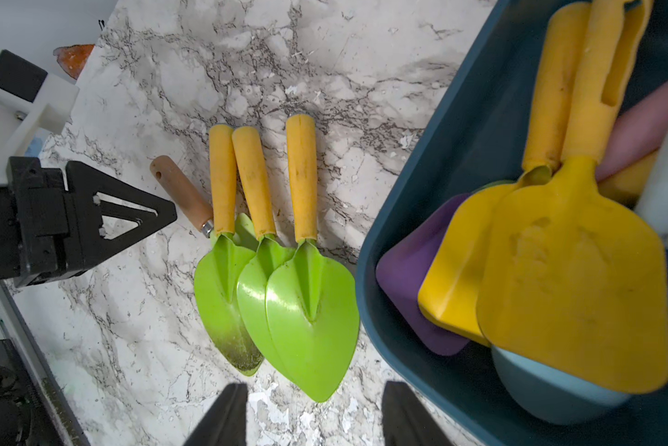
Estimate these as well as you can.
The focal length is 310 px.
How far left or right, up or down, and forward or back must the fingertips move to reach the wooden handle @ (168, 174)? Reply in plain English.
Along the gripper's own axes, the wooden handle @ (168, 174) is offset from the fingertips by 129 mm left, 1 mm up and 212 mm forward.

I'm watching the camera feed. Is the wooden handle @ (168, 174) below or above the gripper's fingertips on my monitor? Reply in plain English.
The wooden handle @ (168, 174) appears above the gripper's fingertips in the shot.

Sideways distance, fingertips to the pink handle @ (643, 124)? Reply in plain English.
The left/right gap between the gripper fingers and the pink handle @ (643, 124) measures 172 mm right.

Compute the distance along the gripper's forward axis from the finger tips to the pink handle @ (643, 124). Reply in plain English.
The approach-axis offset between the TCP and the pink handle @ (643, 124) is 103 mm.

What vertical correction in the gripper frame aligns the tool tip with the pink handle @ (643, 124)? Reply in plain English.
For the arm to point straight at the pink handle @ (643, 124), its up/down shift in gripper coordinates is 61 mm up.

